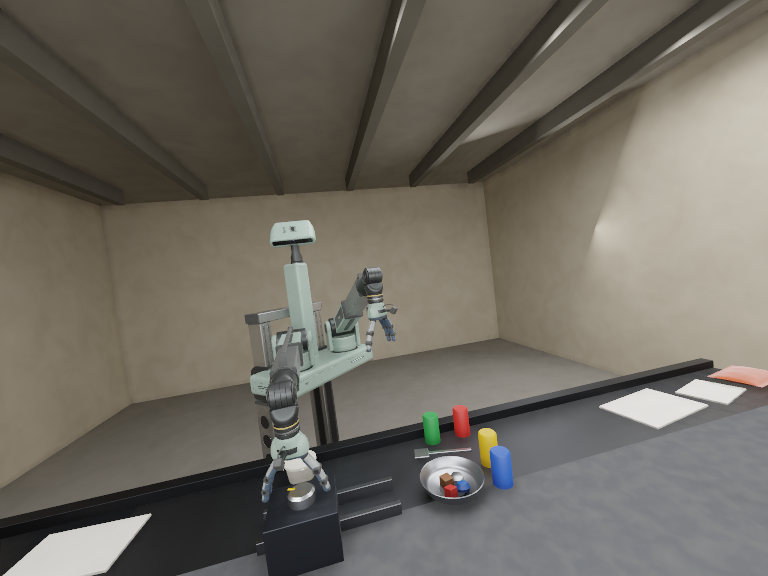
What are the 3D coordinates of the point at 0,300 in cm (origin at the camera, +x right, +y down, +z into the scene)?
(-365.9, 11.9, 292.4)

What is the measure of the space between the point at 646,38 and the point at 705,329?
2408mm

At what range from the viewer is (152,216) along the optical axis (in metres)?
4.619

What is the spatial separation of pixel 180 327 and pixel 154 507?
448.8 centimetres

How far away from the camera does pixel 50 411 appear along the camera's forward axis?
10.789 ft

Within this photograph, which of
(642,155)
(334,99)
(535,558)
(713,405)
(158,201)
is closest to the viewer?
(535,558)

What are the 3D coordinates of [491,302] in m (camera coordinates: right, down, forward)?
(2.047, 0.276, 5.836)

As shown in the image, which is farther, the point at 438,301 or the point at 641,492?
the point at 438,301

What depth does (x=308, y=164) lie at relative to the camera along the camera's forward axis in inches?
152.59

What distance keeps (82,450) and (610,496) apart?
15.412 ft

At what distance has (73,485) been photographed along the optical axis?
8.644 feet

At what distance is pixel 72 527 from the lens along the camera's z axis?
90.8 centimetres

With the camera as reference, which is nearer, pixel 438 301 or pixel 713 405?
pixel 713 405

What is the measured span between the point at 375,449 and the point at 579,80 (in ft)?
11.110

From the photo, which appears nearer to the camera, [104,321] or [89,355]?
[89,355]

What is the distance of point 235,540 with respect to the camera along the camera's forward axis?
0.789 m

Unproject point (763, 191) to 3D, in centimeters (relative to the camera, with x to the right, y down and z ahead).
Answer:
(276.9, -70.4, 223.6)

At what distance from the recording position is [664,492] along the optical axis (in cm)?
76.9

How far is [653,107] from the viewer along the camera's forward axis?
2855mm

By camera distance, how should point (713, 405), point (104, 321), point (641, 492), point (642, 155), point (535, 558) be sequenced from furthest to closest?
point (104, 321) > point (642, 155) > point (713, 405) > point (641, 492) > point (535, 558)

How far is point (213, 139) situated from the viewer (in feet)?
9.721

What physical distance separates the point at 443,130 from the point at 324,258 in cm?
273.6

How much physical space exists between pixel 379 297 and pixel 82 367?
15.392 feet
